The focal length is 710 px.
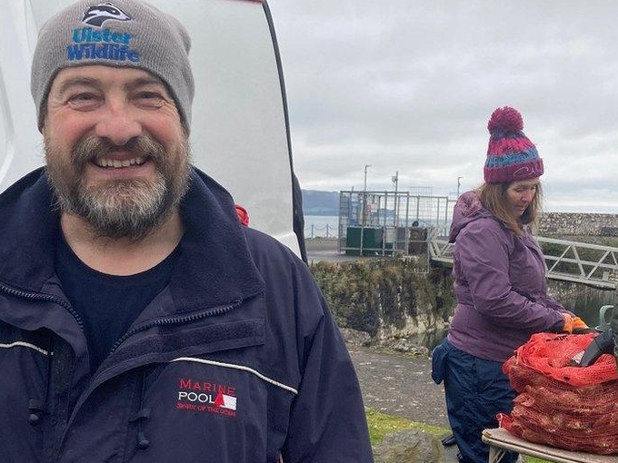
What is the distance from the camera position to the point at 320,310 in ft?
5.52

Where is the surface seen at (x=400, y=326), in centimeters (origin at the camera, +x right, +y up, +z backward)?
(244, -253, -1891)

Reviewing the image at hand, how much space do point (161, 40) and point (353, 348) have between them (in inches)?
365

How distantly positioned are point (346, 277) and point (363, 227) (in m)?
6.26

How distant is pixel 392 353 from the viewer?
407 inches

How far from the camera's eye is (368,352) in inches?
397

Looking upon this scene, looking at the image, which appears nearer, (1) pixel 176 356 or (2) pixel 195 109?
(1) pixel 176 356

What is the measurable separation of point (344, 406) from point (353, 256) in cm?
2179

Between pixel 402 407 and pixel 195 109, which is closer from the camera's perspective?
pixel 195 109

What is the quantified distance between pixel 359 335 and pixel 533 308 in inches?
412

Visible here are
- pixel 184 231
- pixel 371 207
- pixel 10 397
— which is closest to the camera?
pixel 10 397

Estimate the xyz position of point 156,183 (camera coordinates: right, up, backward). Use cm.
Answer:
(-35, 11, -165)

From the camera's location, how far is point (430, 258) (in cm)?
2128

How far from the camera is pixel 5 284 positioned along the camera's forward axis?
1507 mm

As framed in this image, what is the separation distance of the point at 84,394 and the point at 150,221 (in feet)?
1.39

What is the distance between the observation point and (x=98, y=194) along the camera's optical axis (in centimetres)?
164

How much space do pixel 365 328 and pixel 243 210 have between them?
49.6 feet

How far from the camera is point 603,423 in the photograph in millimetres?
2966

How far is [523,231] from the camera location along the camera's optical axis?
11.8ft

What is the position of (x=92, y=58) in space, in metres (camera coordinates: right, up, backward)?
(-0.48, 0.39, -1.59)

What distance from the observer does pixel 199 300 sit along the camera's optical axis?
154 cm

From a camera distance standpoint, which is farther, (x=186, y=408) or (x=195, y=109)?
(x=195, y=109)

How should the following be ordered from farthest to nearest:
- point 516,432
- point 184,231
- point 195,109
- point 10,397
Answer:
point 516,432
point 195,109
point 184,231
point 10,397
